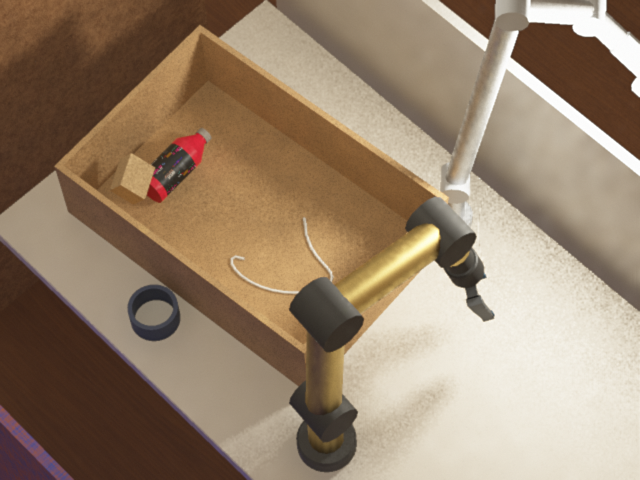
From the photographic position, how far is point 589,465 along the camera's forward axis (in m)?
3.582

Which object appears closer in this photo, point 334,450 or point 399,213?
point 334,450

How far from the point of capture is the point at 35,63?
13.316 ft

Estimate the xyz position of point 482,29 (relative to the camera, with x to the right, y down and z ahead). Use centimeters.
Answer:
(39.4, -51.1, 494.1)

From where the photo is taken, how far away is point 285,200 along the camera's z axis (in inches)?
152.02

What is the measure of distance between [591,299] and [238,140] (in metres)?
0.746

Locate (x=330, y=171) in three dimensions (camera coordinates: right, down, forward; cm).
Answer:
(2.0, -13.1, 388.8)

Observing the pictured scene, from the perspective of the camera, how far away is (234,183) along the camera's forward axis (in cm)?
388.4

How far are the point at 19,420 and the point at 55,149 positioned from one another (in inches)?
24.37

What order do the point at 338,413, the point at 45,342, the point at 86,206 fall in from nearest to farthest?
the point at 338,413, the point at 86,206, the point at 45,342

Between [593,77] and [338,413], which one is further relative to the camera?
[593,77]

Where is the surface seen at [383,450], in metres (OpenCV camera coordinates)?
(0.113, 0.373, 3.611)

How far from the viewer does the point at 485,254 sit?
149.30 inches

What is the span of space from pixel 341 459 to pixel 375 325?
0.941 feet

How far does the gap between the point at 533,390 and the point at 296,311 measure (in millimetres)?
652

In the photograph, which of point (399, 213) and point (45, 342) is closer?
point (399, 213)

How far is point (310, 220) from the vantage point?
3838 mm

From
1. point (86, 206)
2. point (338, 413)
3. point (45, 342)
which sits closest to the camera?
point (338, 413)

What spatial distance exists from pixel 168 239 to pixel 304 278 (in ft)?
0.889

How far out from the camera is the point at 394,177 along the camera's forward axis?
372.7 centimetres

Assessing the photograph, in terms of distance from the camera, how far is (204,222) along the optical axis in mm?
3845

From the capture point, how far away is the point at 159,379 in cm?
369.5

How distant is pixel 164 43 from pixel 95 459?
0.916 m
